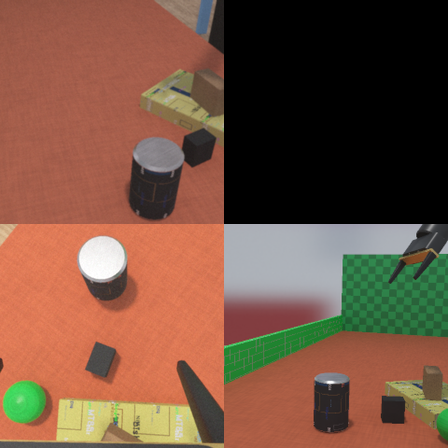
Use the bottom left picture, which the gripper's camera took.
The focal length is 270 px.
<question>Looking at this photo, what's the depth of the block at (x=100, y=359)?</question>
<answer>421 millimeters</answer>
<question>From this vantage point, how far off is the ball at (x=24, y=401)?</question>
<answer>405 millimeters</answer>
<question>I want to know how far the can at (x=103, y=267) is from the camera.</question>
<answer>380 millimeters</answer>
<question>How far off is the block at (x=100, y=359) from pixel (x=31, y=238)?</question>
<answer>282 millimeters</answer>
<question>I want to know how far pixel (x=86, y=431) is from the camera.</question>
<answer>425 millimeters</answer>
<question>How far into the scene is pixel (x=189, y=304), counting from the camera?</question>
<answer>478 millimeters</answer>
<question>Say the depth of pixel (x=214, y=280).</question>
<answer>481 millimeters</answer>
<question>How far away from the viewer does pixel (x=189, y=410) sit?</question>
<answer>421 millimeters</answer>
